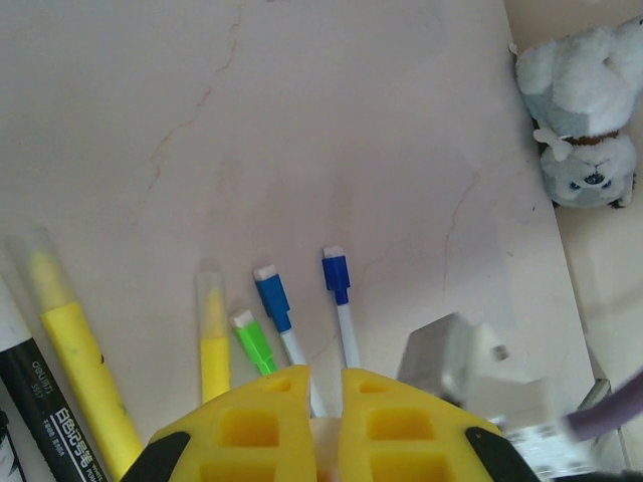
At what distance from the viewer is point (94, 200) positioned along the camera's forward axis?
0.631 ft

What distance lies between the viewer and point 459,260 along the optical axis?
1.276 ft

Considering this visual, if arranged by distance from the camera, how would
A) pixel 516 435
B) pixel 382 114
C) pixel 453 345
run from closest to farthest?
1. pixel 516 435
2. pixel 453 345
3. pixel 382 114

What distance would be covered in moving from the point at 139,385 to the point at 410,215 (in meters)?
0.249

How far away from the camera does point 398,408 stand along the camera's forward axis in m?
0.071

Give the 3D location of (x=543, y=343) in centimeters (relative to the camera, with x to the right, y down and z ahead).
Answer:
(27.1, 12.7, 48.0)

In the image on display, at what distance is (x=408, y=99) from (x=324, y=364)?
10.11 inches

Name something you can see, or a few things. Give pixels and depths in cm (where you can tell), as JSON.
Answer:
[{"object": "table", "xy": [301, 121], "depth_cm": 28.6}, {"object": "clear cap", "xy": [210, 291]}, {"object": "squared blue cap", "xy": [336, 275], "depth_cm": 27.2}, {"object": "thick yellow highlighter", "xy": [75, 342], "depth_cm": 16.8}, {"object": "black-and-white marker", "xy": [25, 403], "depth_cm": 15.4}, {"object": "fluffy grey-and-white plush toy", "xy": [583, 131], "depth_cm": 49.6}]

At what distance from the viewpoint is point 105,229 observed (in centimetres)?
19.4

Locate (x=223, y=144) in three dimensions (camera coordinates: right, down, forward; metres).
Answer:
(-0.061, -0.059, 0.243)

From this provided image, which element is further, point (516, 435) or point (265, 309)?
point (265, 309)

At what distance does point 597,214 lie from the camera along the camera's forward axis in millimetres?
568

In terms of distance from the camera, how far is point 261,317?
0.791 feet

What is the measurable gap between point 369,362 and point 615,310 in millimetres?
493

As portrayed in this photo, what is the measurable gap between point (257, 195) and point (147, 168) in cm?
6.8

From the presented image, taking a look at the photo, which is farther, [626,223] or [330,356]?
[626,223]

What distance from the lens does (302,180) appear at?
0.278m

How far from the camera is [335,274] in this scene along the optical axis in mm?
272
